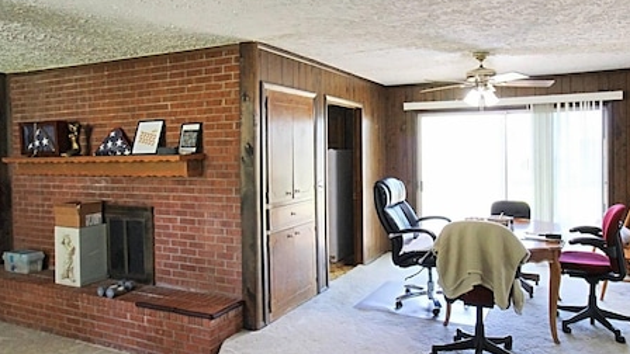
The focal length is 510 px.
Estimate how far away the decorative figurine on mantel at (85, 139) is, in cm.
475.4
